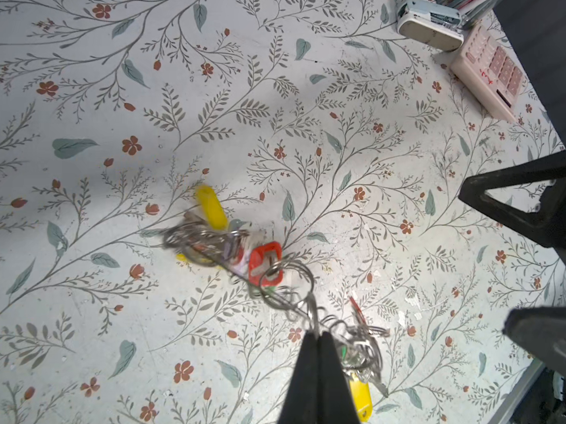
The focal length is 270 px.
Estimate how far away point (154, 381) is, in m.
0.232
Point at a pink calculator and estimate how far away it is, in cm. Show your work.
Location: (484, 67)
Edges: (464, 43), (515, 102)
Span in pixels = sqrt((515 - 464)**2 + (102 - 43)**2) = 78 px
Real span ~ 11.9 cm
Distance = focal length * real span / span in pixels = 270 * 11.9 / 78 = 41.2 cm
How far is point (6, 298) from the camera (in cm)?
21.0
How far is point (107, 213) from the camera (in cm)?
24.1
